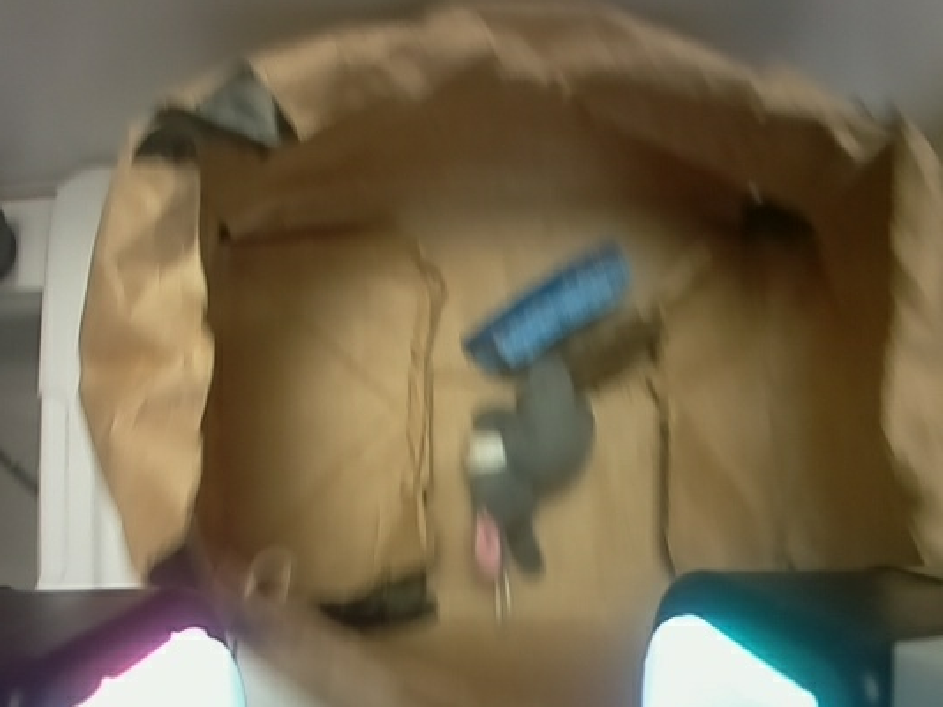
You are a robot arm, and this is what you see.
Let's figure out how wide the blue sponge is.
Edge to edge, the blue sponge spans 2.6 centimeters.
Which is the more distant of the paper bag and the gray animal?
Of the two, the paper bag and the gray animal, the farther is the gray animal.
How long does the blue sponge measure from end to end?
The maximum extent of the blue sponge is roughly 7.4 centimeters.
